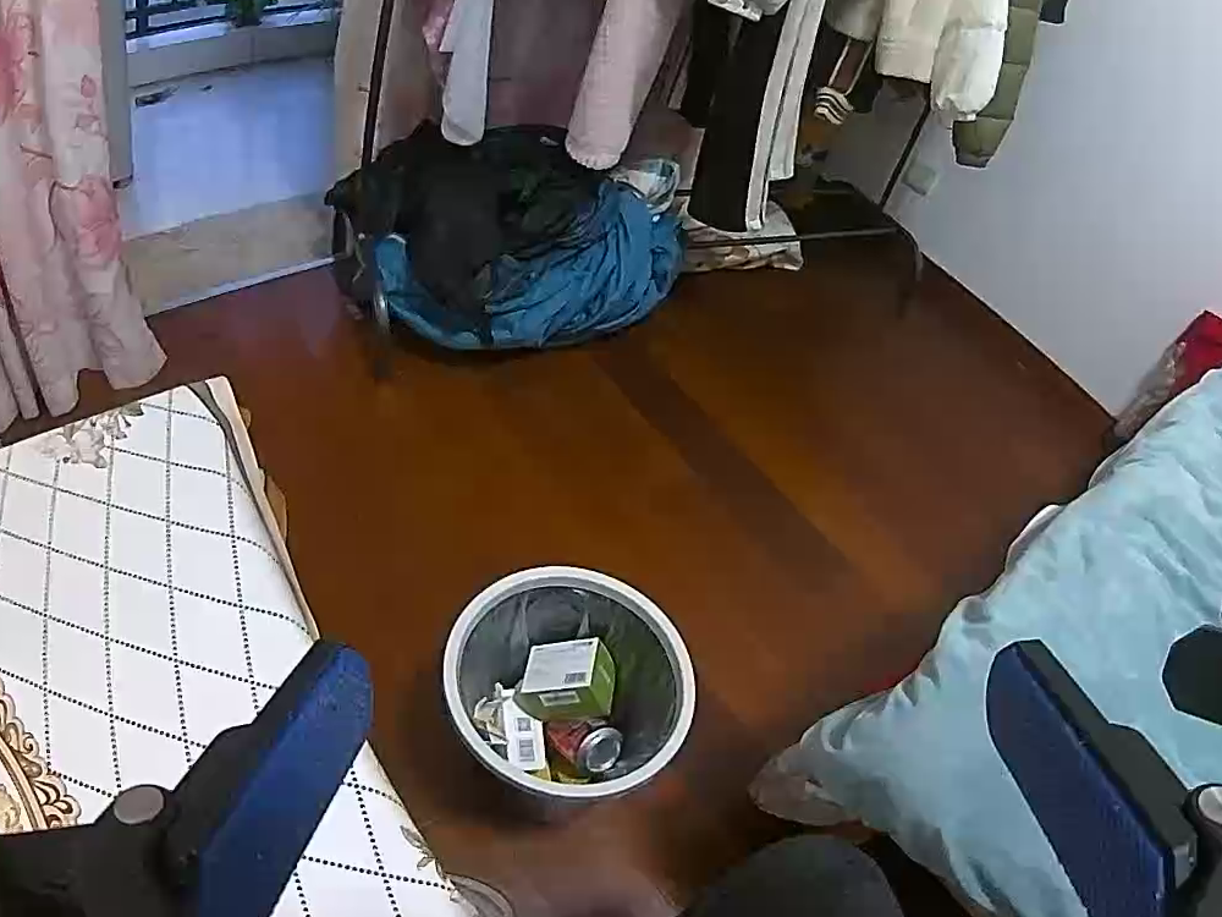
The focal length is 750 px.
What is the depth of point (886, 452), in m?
1.482
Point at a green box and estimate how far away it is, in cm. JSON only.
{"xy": [570, 679], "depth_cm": 77.4}
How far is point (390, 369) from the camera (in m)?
1.274
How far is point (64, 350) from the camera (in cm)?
94.9
